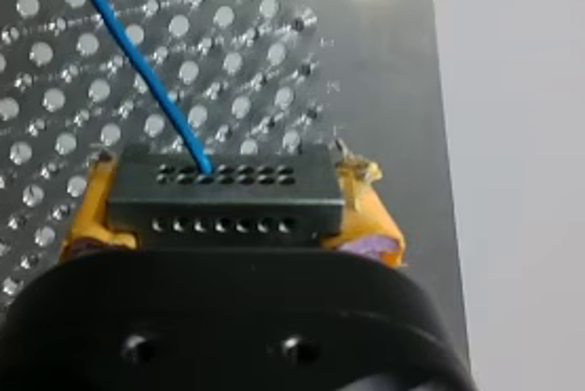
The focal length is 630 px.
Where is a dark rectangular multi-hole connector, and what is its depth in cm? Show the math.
Location: (267, 203)
Endpoints: (108, 196), (341, 196)
Size in pixels = 341 - 108 = 233 px
Actual size ≈ 4.3 cm
Depth = focal length × actual size / size in pixels = 630 × 4.3 / 233 = 11.6 cm
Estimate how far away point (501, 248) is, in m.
0.365
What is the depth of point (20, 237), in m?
0.294
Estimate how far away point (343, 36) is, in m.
0.309
